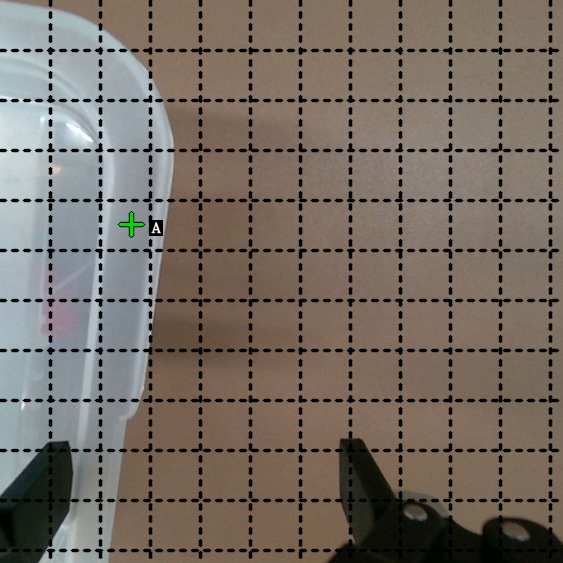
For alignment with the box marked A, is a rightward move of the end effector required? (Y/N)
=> N
